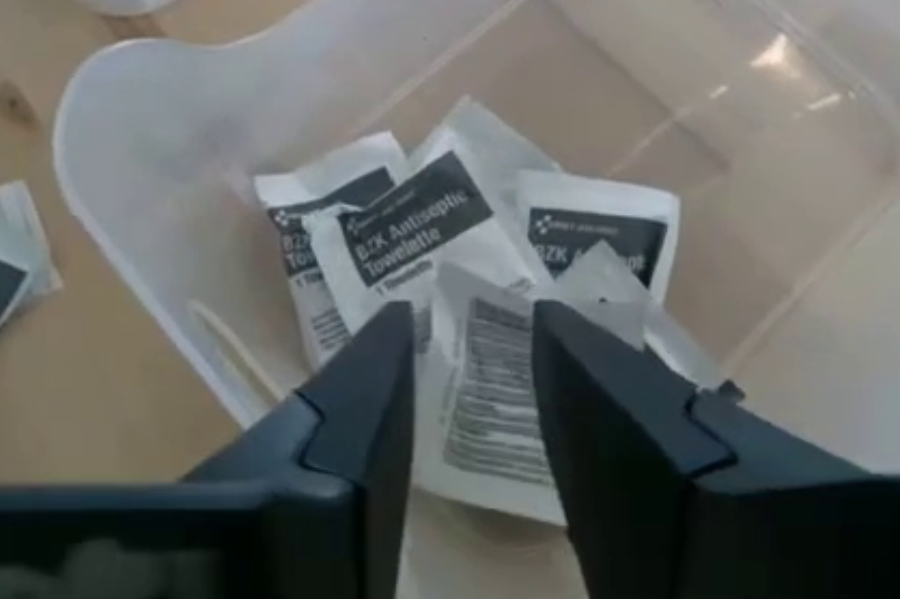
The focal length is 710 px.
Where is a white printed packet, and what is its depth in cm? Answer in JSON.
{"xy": [481, 464], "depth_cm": 16.8}
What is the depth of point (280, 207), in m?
0.185
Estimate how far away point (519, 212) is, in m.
0.178
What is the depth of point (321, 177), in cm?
19.1
